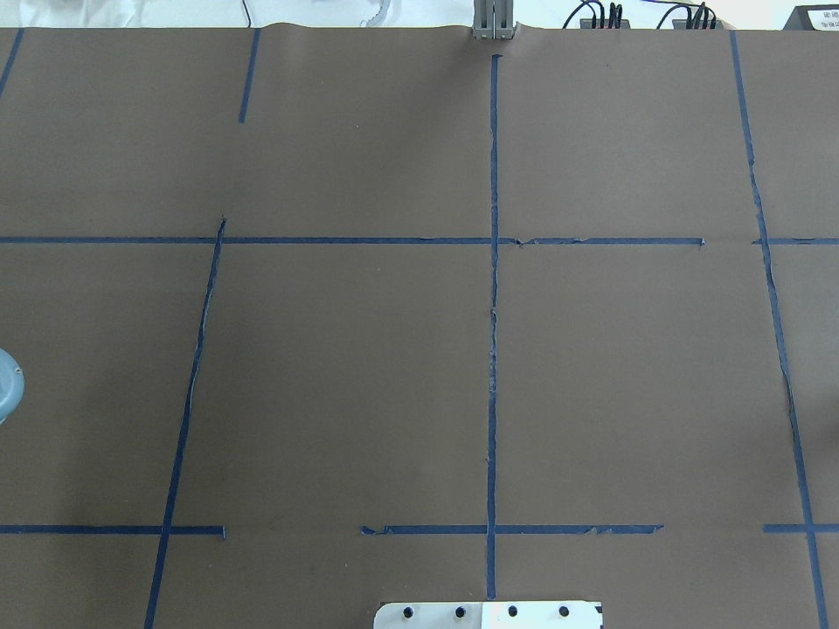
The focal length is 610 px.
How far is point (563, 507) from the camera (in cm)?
76.6
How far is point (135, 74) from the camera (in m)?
0.998
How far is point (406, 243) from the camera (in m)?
0.897
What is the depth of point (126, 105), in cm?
97.9
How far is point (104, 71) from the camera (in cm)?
99.8
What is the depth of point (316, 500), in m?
0.766
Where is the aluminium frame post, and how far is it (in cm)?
(492, 19), 99.0 cm
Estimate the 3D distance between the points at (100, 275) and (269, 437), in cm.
35.3
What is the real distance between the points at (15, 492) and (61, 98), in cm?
61.9
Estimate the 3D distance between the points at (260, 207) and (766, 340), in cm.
75.9
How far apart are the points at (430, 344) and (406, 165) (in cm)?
29.2
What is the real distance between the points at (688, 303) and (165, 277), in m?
0.743
